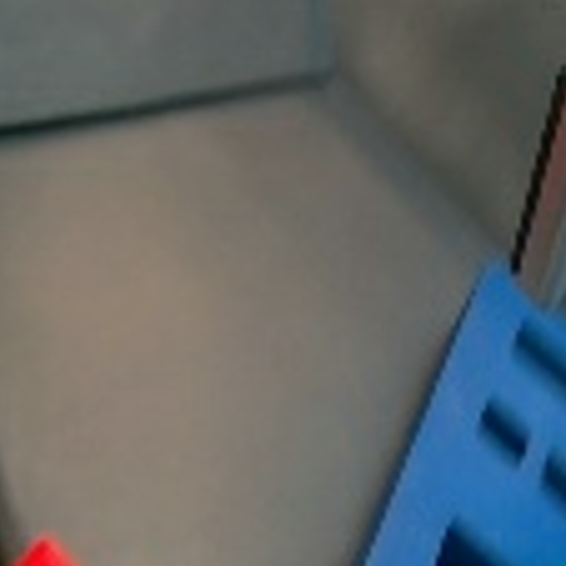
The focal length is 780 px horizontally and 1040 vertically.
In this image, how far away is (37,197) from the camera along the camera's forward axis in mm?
396

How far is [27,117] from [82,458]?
0.541 ft

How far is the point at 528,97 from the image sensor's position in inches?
21.49

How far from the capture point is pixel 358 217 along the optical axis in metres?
0.52

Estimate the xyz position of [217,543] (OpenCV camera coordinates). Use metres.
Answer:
(-0.026, 0.078, 0.321)

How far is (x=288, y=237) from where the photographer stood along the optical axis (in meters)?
0.47

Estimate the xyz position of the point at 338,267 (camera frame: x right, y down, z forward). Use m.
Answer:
(0.034, -0.007, 0.472)

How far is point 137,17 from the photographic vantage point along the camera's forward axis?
47.8 cm

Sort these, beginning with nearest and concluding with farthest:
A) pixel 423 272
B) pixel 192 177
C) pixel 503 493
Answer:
pixel 503 493
pixel 192 177
pixel 423 272

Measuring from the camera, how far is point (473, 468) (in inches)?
13.03

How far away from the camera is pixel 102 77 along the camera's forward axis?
457mm

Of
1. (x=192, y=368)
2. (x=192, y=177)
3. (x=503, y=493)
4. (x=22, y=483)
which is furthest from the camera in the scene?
(x=192, y=177)

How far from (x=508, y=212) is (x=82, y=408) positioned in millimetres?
342

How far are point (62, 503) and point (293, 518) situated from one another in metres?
0.10

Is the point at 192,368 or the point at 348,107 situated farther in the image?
the point at 348,107

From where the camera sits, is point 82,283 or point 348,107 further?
point 348,107

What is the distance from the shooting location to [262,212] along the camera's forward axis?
474 millimetres

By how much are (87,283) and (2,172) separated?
0.07 m

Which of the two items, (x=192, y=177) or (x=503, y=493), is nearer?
(x=503, y=493)

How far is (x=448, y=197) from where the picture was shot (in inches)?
22.90

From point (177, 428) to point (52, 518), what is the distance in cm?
6.6

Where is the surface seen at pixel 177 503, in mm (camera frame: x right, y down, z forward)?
(-42, 67, 324)

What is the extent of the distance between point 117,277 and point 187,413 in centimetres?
6.7
